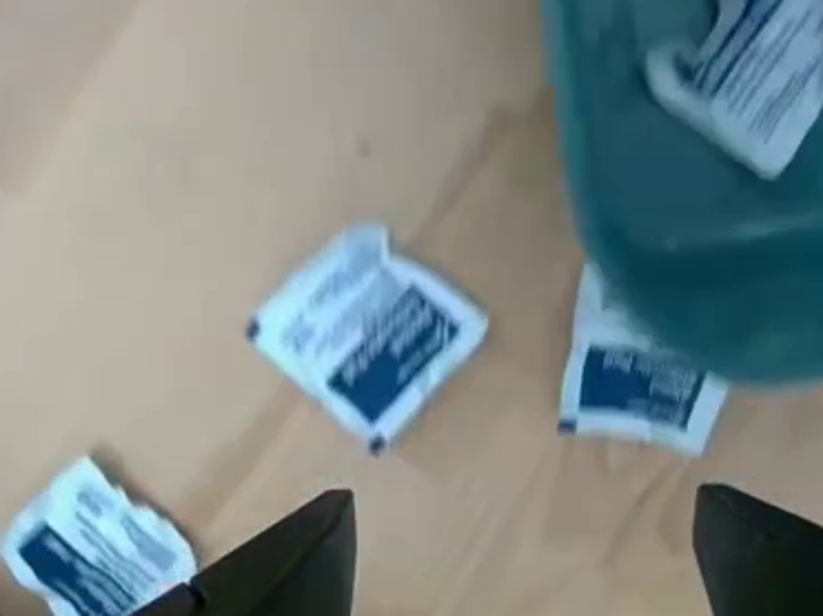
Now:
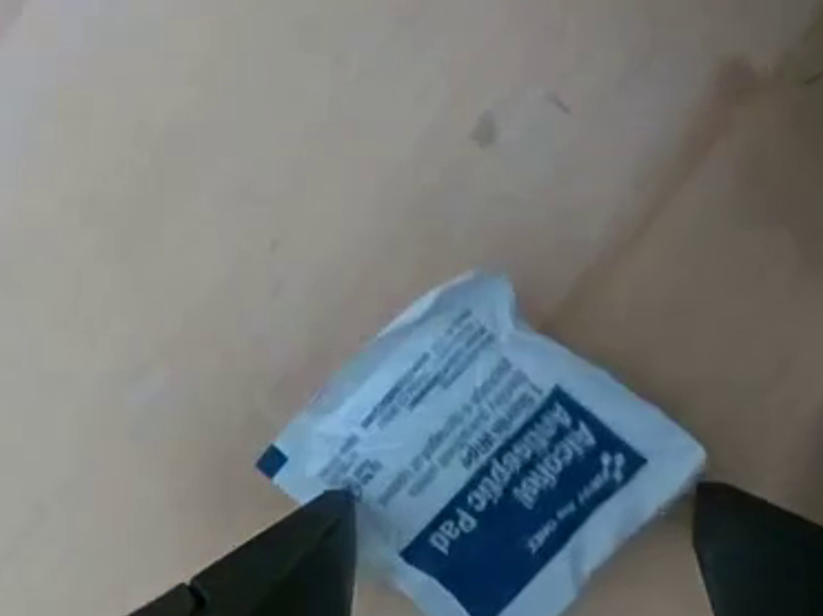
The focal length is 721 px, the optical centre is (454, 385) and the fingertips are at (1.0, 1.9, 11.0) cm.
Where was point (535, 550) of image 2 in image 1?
[400, 381]
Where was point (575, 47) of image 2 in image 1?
[409, 98]
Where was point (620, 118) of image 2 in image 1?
[437, 138]
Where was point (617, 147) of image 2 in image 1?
[437, 154]
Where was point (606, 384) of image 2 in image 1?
[438, 284]
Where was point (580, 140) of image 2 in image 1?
[416, 150]
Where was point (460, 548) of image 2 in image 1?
[359, 380]
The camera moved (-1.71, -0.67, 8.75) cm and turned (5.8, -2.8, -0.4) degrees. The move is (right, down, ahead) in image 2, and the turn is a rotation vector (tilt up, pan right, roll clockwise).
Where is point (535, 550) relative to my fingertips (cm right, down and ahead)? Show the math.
Same point in image 1: (400, 381)
Lens distortion: small
Corrected for the turn = (400, 381) rotated by (-5.8, 2.8, 0.4) degrees = (435, 454)
Disparity in x = 435 - 535 = -100 px
Pixels from centre = 435 - 454 = -19 px
Depth = (focal length · move right - pixels from centre · move ahead) / disparity = (721 · (-1.71) - (-19) · 8.75) / (-100) = (-1232.91 - (-166.25)) / (-100) = -1066.66 / (-100) = 10.7 cm
Right of the camera = (x - centre x) · depth / focal length = (535 - 454) · 10.7 / 721 = 1.2 cm
Down from the camera = (y - centre y) · depth / focal length = (550 - 385) · 10.7 / 721 = 2.4 cm
Offset = (right, down, depth) - fingertips = (1.2, 2.4, 10.7) - (1.0, 1.9, 11.0) = (0.2, 0.5, -0.3) cm
Would closing now pinch that exact spot? yes
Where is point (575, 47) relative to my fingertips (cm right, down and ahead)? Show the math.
Same point in image 1: (409, 98)
Lens distortion: small
Corrected for the turn = (409, 98) rotated by (-5.8, 2.8, 0.4) degrees = (447, 180)
Disparity in y = 180 - 47 = 133 px
Pixels from centre = 180 - 385 = -205 px
Depth = (focal length · move down - pixels from centre · move ahead) / disparity = (721 · (-0.67) - (-205) · 8.75) / 133 = (-483.07 - (-1793.75)) / 133 = 1310.68 / 133 = 9.9 cm
Right of the camera = (x - centre x) · depth / focal length = (575 - 454) · 9.9 / 721 = 1.7 cm
Down from the camera = (y - centre y) · depth / focal length = (47 - 385) · 9.9 / 721 = -4.6 cm
Offset = (right, down, depth) - fingertips = (1.7, -4.6, 9.9) - (1.0, 1.9, 11.0) = (0.7, -6.5, -1.1) cm
Would closing now pinch that exact spot? no
